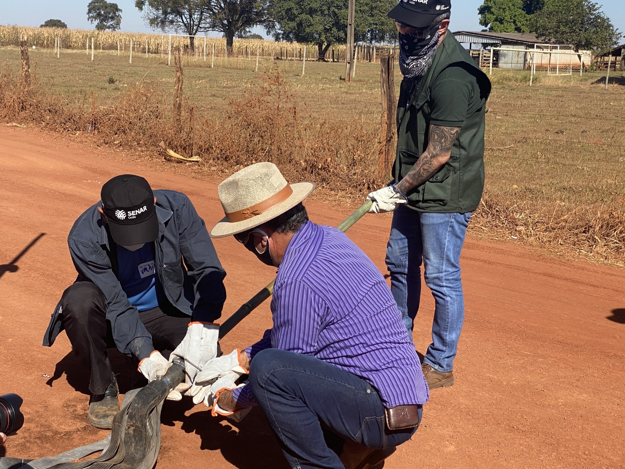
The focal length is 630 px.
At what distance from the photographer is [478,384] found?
12.4 ft

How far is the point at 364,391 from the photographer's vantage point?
2.46m

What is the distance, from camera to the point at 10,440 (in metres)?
3.19

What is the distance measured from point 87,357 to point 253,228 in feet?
4.40

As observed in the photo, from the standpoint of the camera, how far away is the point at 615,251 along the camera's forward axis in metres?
6.22

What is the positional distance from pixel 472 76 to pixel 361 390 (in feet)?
5.98

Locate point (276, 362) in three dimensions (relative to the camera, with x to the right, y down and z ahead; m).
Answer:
(-0.14, 0.50, 2.46)

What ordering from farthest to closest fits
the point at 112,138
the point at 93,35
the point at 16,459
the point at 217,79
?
the point at 93,35 → the point at 217,79 → the point at 112,138 → the point at 16,459

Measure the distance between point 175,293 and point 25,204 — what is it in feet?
15.5

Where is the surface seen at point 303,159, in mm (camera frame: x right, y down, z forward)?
(-118, -1037, 8692)

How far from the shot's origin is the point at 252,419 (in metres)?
3.45

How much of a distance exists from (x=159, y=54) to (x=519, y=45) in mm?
31836

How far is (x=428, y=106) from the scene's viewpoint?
3.42 m

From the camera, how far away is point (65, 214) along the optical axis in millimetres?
7102

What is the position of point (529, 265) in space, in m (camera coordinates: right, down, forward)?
(2.07, 0.30, 5.97)

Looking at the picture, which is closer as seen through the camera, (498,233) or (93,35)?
(498,233)

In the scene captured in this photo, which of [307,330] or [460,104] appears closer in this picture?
[307,330]

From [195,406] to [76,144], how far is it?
825cm

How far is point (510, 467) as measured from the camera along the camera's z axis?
300cm

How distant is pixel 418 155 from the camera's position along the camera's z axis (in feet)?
11.6

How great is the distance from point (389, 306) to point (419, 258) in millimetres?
1449

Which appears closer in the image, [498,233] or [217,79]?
[498,233]

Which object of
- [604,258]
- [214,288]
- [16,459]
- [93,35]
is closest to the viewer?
[16,459]
